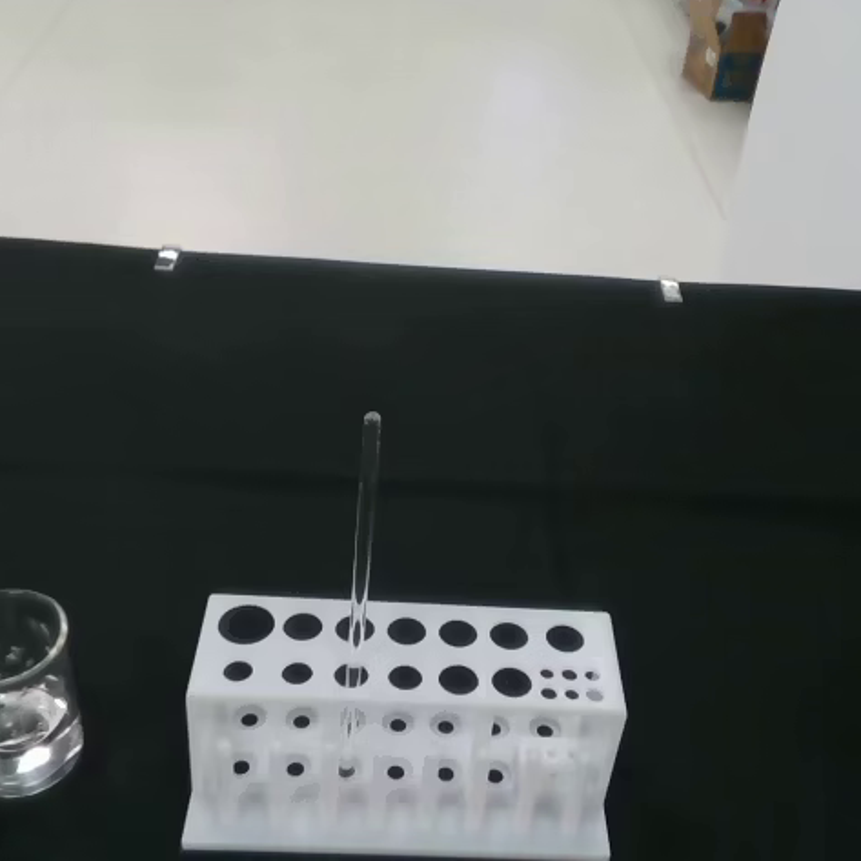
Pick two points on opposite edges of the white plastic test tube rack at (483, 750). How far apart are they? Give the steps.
True size ~ 22.7 cm
Edge pixels: (189, 721), (620, 734)
Size in the image = sqrt((620 - 189)**2 + (734 - 721)**2) = 431 px
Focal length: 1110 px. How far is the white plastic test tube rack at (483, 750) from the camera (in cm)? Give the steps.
Distance = focal length * true size / size in the image = 1110 * 22.7 / 431 = 58.5 cm
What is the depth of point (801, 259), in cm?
162.6
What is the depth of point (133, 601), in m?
0.727
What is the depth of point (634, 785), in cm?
65.2
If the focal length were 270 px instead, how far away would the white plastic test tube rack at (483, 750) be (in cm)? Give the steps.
Distance = focal length * true size / size in the image = 270 * 22.7 / 431 = 14.2 cm
